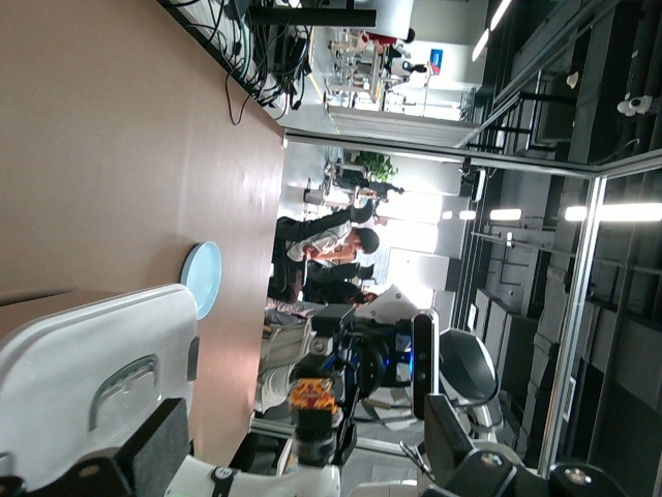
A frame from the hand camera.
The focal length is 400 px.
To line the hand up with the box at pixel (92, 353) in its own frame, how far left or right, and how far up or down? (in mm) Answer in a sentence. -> It's 220 mm to the left and 52 mm down in the gripper's frame.
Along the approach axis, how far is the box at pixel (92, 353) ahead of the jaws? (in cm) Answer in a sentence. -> The box at pixel (92, 353) lies ahead of the gripper tips, along the gripper axis, by 20.9 cm.
